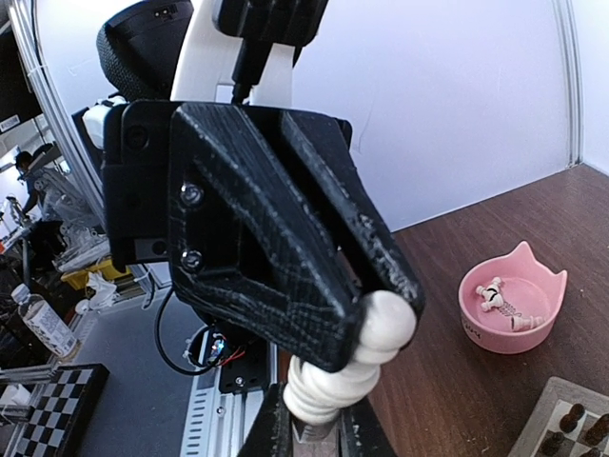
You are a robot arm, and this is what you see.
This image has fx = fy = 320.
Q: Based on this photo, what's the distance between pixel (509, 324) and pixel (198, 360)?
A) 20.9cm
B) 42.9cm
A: B
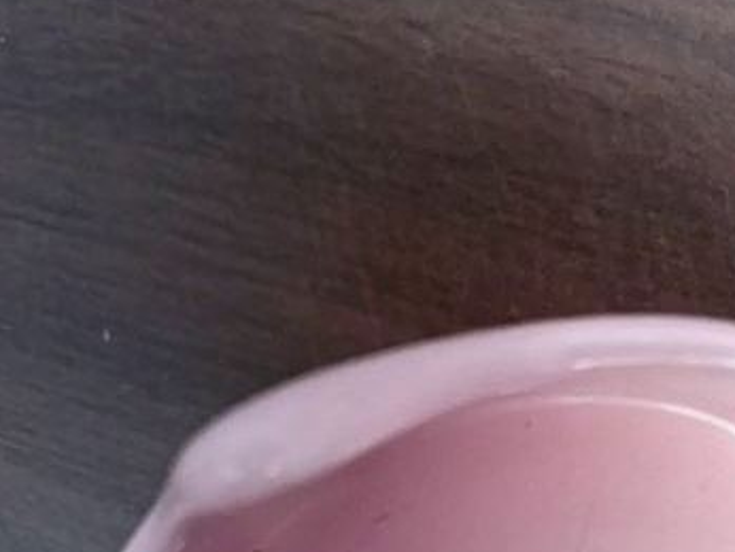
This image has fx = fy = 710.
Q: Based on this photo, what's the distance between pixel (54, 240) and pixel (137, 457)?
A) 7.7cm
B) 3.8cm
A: B
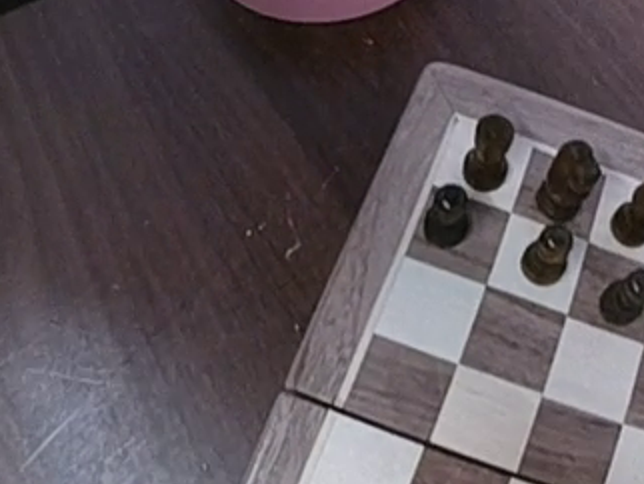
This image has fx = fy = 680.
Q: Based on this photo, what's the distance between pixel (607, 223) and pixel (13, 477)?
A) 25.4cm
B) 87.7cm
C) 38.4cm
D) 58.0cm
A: A
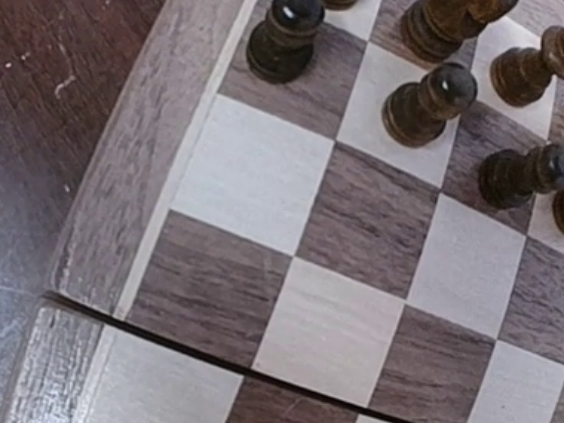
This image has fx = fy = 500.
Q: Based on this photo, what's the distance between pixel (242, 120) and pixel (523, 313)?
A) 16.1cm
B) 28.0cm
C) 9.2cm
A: C
